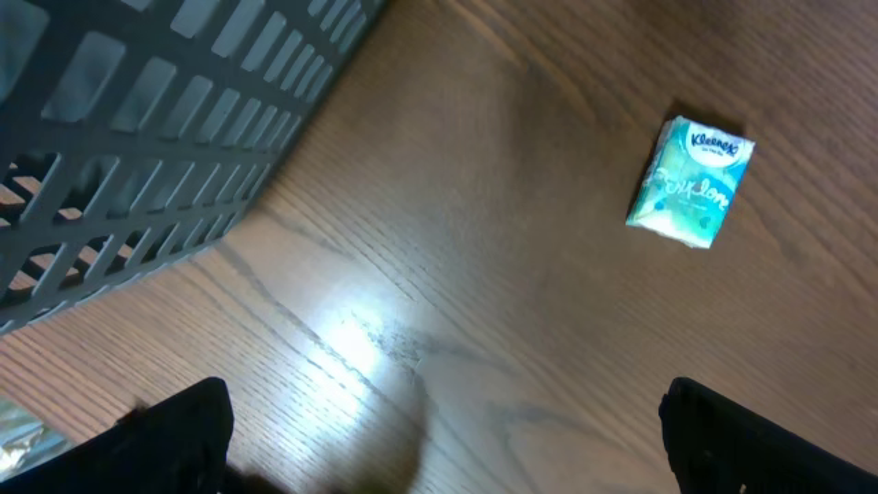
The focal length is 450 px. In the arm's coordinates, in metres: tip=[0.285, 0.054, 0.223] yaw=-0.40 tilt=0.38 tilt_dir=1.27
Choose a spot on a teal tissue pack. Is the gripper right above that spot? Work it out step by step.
Teal tissue pack: pixel (703, 155)
Spot straight below the gripper: (453, 268)
Offset right in the image ≈ 0.158 m
Offset up in the image ≈ 0.078 m
Image right, in the arm's axes = (cos(yaw), sin(yaw)) = (cos(-0.40), sin(-0.40)) = (0.921, -0.389)
Image up, in the arm's axes = (-sin(yaw), cos(yaw)) = (0.389, 0.921)
Move = offset right × image right + offset up × image up = 0.158 × (0.921, -0.389) + 0.078 × (0.389, 0.921) = (0.176, 0.010) m
Goal = tip + move = (0.285, 0.054) + (0.176, 0.010) = (0.461, 0.064) m
Length of the move = √(0.176² + 0.010²) = 0.176 m
Lined up (within 0.02 m)? 0.176 ≥ 0.02, so no
